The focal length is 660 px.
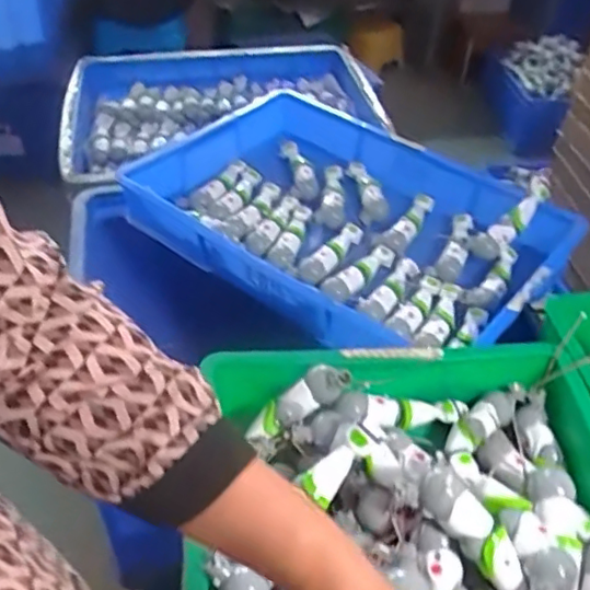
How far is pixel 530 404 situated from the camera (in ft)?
2.18

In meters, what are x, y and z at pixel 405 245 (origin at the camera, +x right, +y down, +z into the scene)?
(0.157, -0.070, 0.939)

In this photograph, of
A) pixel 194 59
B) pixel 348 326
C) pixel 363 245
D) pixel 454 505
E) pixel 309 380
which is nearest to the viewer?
pixel 454 505

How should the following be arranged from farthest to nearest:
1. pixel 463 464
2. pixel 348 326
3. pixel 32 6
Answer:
pixel 32 6, pixel 348 326, pixel 463 464

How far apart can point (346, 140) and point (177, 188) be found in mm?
295

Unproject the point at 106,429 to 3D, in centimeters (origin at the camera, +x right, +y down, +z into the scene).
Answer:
(-9.4, 6.8, 33.6)

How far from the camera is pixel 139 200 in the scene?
3.063 feet

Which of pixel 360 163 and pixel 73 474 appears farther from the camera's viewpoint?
pixel 360 163

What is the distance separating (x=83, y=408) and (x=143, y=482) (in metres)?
0.05

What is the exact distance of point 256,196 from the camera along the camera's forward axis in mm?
1023

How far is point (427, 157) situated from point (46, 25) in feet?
5.76

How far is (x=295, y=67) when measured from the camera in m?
1.57

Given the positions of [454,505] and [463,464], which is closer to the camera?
[454,505]

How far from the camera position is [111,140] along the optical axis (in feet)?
4.39

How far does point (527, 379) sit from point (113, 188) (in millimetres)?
680

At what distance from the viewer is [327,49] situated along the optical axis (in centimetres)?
157.5

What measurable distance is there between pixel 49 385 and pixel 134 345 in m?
0.05

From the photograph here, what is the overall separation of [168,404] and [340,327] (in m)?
0.45

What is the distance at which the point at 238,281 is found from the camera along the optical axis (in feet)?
2.86

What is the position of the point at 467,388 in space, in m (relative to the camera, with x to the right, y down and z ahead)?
(0.178, 0.096, 0.675)

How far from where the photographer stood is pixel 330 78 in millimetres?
1526

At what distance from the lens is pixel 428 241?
93.7 centimetres

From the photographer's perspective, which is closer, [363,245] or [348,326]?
[348,326]
